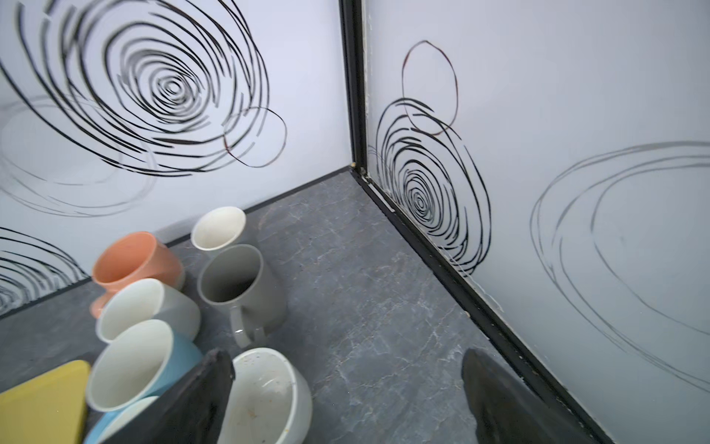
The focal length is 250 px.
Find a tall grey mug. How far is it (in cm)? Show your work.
Location: (237, 284)
Edges: (216, 256), (274, 330)
Size in the image = sqrt((274 - 216)^2 + (330 - 256)^2) = 94 px
Actual size: about 12.9 cm
Depth = focal length * actual size / size in the image = 250 * 12.9 / 94 = 34.3 cm
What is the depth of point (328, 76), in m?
0.485
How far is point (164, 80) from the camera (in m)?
0.383
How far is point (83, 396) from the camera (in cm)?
33.5
